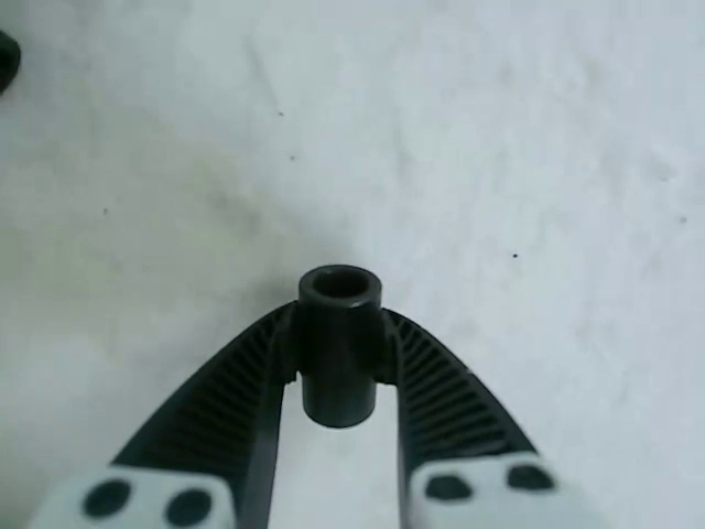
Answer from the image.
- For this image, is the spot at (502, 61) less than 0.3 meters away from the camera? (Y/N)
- Y
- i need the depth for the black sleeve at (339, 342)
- 0.119 meters
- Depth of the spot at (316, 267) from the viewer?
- 0.143 meters
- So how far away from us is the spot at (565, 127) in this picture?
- 0.143 meters
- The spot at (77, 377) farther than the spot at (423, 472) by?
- 0.062 meters
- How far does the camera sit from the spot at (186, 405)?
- 0.095 meters
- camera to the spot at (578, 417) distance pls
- 0.166 meters
